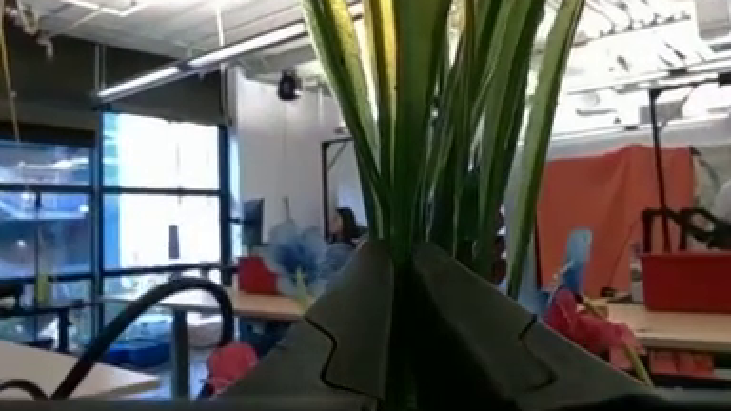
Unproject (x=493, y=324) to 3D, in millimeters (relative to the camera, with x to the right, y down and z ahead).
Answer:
(15, 14, 75)

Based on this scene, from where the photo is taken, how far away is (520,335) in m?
0.072

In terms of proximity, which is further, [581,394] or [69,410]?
[581,394]

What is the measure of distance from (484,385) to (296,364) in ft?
0.065

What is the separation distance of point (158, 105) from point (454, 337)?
18.010 feet

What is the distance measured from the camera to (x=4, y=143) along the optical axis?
456.3 cm

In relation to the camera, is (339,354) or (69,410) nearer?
(69,410)

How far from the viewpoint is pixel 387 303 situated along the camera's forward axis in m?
0.081

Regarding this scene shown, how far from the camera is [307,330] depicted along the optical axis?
73 mm

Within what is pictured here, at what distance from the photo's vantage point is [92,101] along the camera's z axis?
16.170 feet

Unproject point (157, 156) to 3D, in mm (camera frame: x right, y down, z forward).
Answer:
(-1755, -411, 5155)

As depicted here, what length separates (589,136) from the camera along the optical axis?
480.1 cm

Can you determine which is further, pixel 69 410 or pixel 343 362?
pixel 343 362

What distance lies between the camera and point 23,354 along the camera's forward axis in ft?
6.729

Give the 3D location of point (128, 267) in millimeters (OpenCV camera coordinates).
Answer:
(-1896, 491, 4938)

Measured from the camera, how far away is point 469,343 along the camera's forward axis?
0.233ft

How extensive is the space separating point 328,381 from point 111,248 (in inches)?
206.14

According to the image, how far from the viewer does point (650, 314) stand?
2.249 meters

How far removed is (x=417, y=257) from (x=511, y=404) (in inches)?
1.57

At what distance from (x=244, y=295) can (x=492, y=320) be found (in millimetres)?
3353

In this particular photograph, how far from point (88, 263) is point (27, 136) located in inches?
42.80
